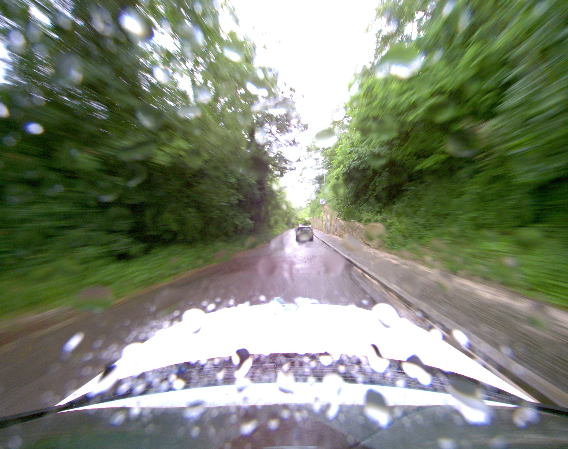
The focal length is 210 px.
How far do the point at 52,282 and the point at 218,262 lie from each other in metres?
5.12

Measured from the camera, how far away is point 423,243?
7862mm

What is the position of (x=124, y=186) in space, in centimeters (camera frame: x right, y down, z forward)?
(-383, -86, 499)

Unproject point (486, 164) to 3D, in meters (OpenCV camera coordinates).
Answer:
(5.25, -1.52, 5.61)

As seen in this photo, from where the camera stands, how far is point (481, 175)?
5.92 meters

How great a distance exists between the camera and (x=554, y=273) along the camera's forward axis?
10.9 ft

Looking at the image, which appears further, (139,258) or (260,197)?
(260,197)

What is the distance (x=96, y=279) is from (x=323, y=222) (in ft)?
102

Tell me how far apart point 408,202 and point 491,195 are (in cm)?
575

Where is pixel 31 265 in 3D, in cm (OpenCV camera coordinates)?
(-511, 83, 423)

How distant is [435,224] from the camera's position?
8.01 meters

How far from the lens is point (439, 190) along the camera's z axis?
26.0 feet

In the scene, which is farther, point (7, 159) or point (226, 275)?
point (226, 275)

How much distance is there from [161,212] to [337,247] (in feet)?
28.5

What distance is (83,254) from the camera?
4.81 m

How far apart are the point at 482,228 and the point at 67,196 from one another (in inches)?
411

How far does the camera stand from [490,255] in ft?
16.5

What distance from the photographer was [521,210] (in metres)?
5.09

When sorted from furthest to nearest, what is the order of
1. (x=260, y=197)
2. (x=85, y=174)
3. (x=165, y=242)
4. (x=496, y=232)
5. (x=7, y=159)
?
(x=260, y=197) → (x=165, y=242) → (x=496, y=232) → (x=85, y=174) → (x=7, y=159)

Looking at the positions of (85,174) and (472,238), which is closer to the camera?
(85,174)

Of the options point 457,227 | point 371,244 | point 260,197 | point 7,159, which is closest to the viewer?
point 7,159

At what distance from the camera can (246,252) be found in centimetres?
1248

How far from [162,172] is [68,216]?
8.65ft
